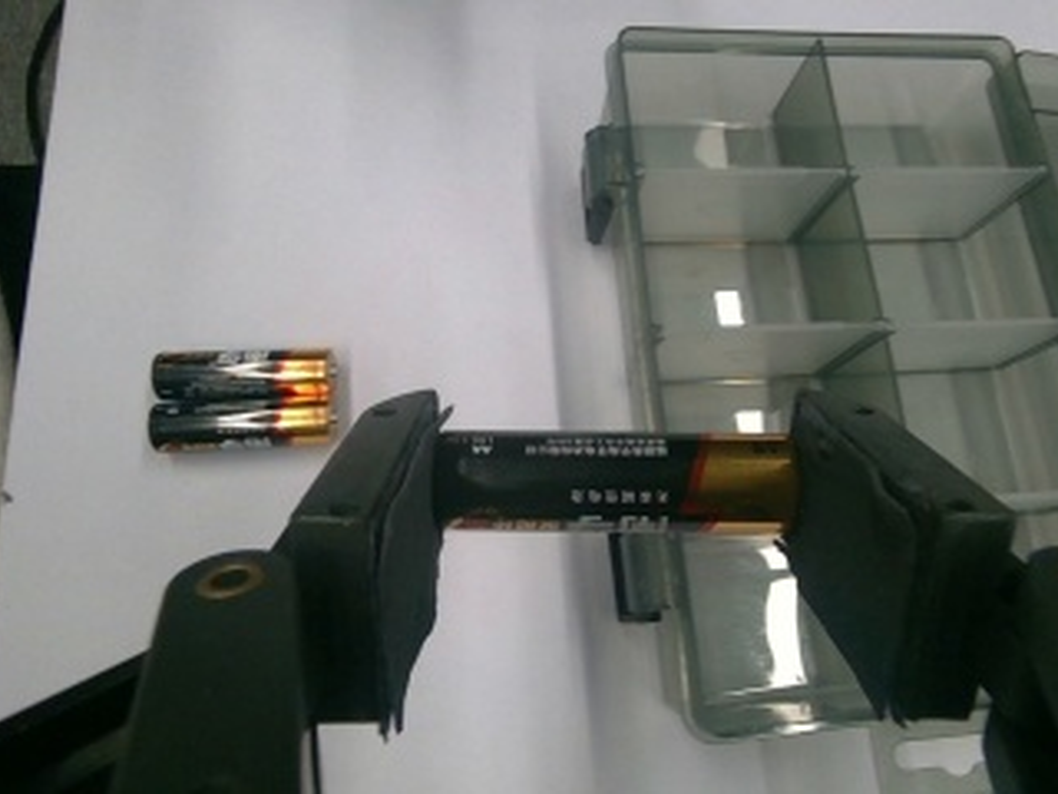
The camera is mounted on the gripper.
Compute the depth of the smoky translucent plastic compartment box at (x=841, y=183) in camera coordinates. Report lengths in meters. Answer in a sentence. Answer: The smoky translucent plastic compartment box at (x=841, y=183) lies at roughly 0.208 m from the camera.
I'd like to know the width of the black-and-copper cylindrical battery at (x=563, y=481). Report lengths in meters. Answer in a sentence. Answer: A gripper closing on the black-and-copper cylindrical battery at (x=563, y=481) needs an opening of about 0.011 m.
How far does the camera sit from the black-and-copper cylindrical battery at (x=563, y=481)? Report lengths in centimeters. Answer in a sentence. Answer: Seen from the camera, the black-and-copper cylindrical battery at (x=563, y=481) lies at a depth of 8.3 cm.
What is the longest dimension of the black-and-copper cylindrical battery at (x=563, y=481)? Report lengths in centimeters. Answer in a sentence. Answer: The longest measurement of the black-and-copper cylindrical battery at (x=563, y=481) is around 4.2 cm.
